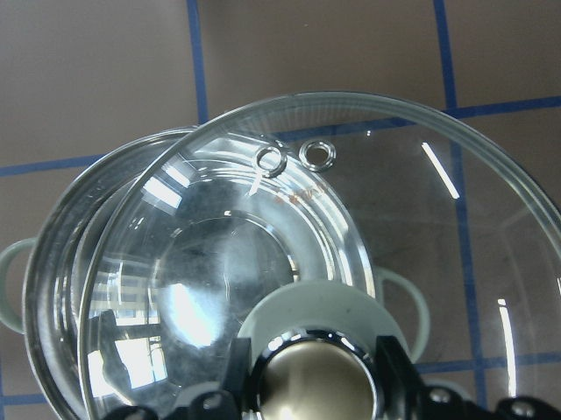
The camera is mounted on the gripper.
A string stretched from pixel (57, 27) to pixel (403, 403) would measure 18.7 inches.
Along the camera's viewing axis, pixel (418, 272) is 15.1 inches out.
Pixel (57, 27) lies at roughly 16.5 inches from the camera.
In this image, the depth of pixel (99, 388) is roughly 8.4 inches.
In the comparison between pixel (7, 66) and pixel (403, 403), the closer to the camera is pixel (403, 403).
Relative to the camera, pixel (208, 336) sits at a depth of 9.3 inches.
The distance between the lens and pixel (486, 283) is 14.9 inches.
